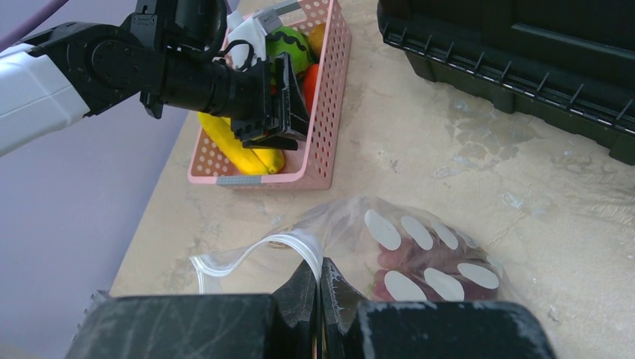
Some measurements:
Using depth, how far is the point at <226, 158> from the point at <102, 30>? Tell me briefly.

The point at <226, 158> and the point at <102, 30> sit about 29.6 cm from each other.

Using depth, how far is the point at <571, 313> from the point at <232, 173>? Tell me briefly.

The point at <571, 313> and the point at <232, 173> sit about 47.5 cm from each other.

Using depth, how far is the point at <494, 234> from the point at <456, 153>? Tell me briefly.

The point at <494, 234> and the point at <456, 153> sit about 10.3 cm from each other.

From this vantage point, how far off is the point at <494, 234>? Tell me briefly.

From the lens, the point at <494, 234> is about 34.3 cm away.

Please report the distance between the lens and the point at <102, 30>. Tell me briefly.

The camera sees the point at <102, 30> at a depth of 25.4 cm.

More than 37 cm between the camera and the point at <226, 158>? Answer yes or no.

Yes.

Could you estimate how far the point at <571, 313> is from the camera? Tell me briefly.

From the lens, the point at <571, 313> is about 29.3 cm away.

